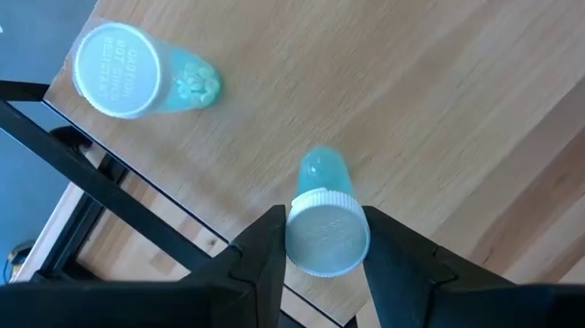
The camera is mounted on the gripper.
<question>Is the spot at <286, 306> more distant from the camera than 0.4 m? (yes/no)</question>
<answer>No</answer>
<question>Range to the spot at <418, 208>?</question>
<answer>Approximately 0.146 m.</answer>
<question>How far is it from the spot at <286, 306> over to the spot at <271, 312>?</question>
<answer>Straight line: 0.111 m.</answer>
<question>Distance of the spot at <271, 312> from the lens?</question>
<answer>Roughly 0.074 m from the viewpoint.</answer>
<question>I want to know how far the spot at <70, 87> is from the spot at <121, 50>.</question>
<answer>That's roughly 0.095 m.</answer>
<question>What's nearer the camera in this picture, the spot at <121, 50> or the spot at <70, 87>?</question>
<answer>The spot at <121, 50> is closest.</answer>
<question>Tell me the distance from the camera to the spot at <117, 97>.</question>
<answer>0.091 m.</answer>
<question>How far from the camera would you say the spot at <129, 63> is?</question>
<answer>0.089 m from the camera.</answer>
